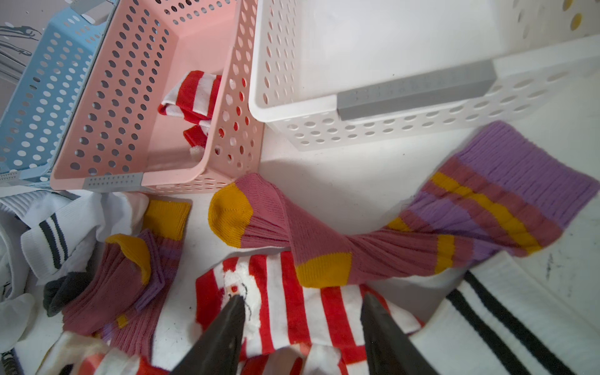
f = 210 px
The striped Santa sock at (x=285, y=292), relative to the gripper: left side or right side? Reply in plain English.
Answer: Left.
If we only count the gripper's forward direction, how far is the striped Santa sock at (x=285, y=292) from the fingertips? Reply in plain English.
Answer: 0.056 meters from the fingertips.
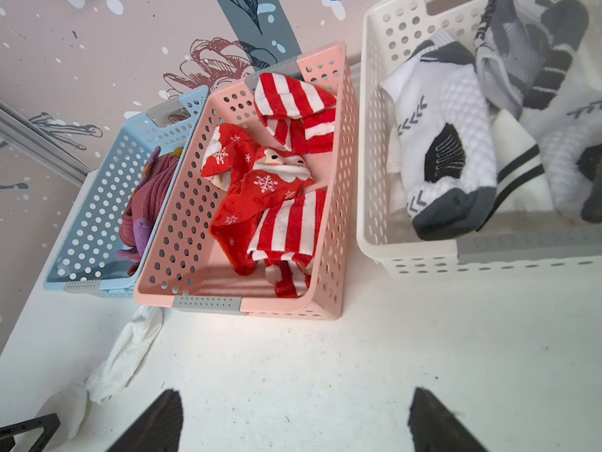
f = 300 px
The white basket at (x=369, y=151), relative to the gripper: left side or right side? Reply in plain English.
Answer: Right.
If we only count the gripper's forward direction, how far is the white basket at (x=369, y=151) from the fingertips? Reply in plain English.
Answer: 0.214 meters from the fingertips.
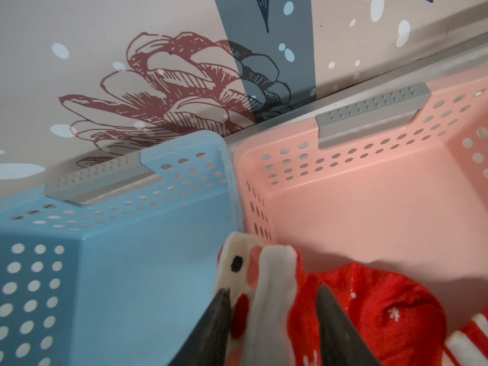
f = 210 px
The snowflake sock at (x=374, y=301), relative to the gripper: left side or right side? Reply in plain English.
Answer: Right.
If we only count the gripper's forward direction, how far is the snowflake sock at (x=374, y=301) from the fingertips? Reply in plain English.
Answer: 0.036 meters from the fingertips.
